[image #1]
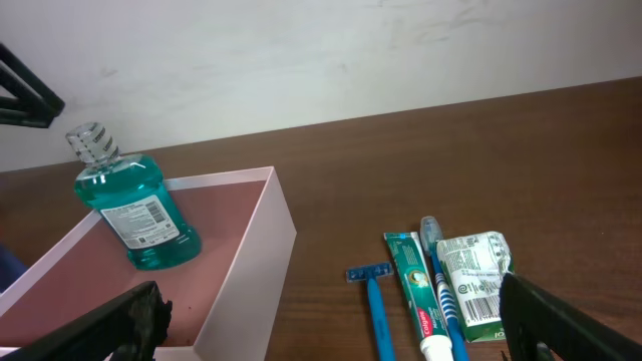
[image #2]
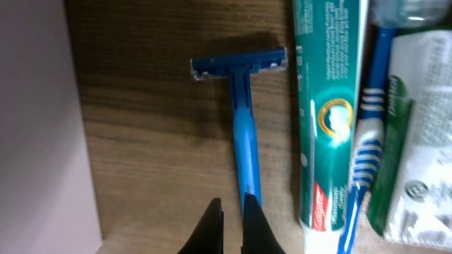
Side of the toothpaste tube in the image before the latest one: right.
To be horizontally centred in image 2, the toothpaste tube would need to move left.
